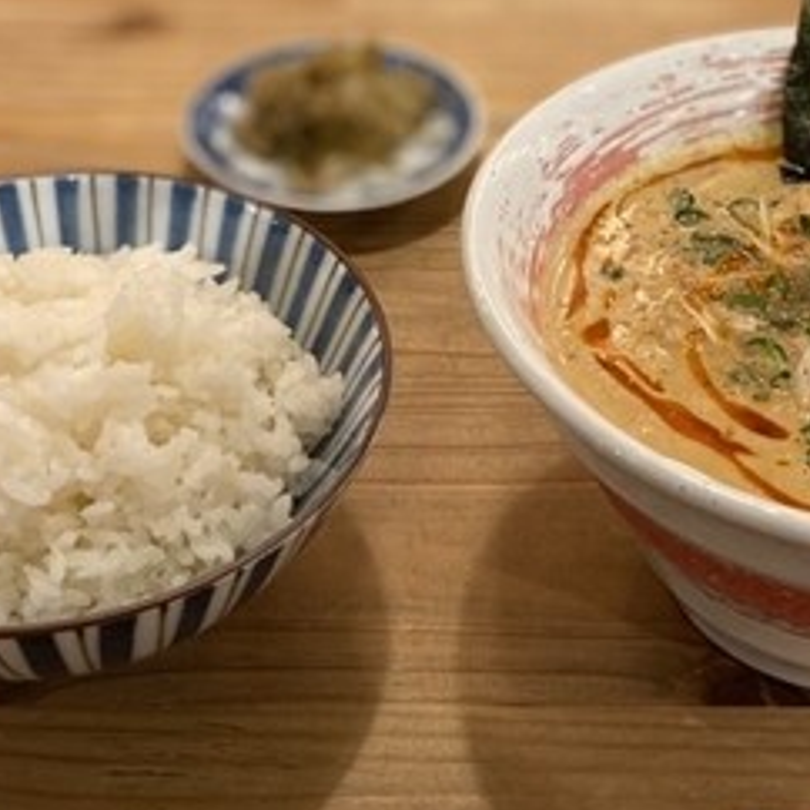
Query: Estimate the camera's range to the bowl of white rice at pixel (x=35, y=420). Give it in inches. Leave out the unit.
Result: 20.3
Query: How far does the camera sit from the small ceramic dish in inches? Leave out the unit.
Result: 27.1
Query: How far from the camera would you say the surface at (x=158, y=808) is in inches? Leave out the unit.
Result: 19.8
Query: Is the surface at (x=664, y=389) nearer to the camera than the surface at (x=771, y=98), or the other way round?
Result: surface at (x=664, y=389)
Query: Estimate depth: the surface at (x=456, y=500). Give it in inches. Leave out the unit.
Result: 22.6
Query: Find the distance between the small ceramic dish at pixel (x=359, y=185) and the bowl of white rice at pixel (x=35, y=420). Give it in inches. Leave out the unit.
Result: 7.6
